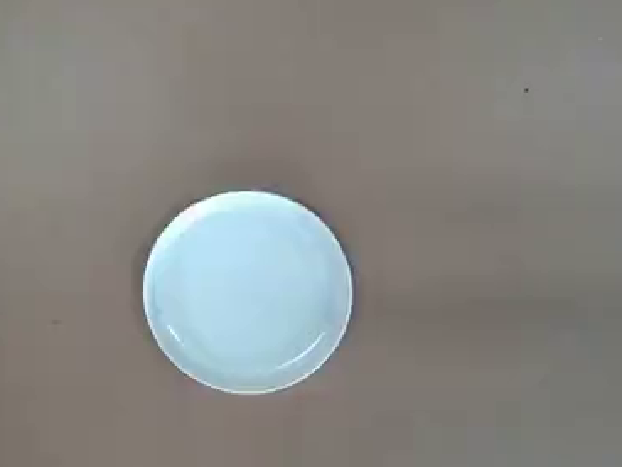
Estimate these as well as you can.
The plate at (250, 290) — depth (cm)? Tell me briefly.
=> From the lens, the plate at (250, 290) is about 58.5cm away.
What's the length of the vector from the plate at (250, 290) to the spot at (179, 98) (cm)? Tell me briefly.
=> The distance from the plate at (250, 290) to the spot at (179, 98) is 18.0cm.
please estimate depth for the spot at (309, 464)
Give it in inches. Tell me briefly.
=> From the viewpoint of this photo, the spot at (309, 464) is 24.5in away.
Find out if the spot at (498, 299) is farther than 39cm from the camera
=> yes
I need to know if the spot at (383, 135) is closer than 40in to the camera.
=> yes
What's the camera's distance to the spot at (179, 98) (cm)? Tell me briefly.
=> The depth of the spot at (179, 98) is 56.8cm.
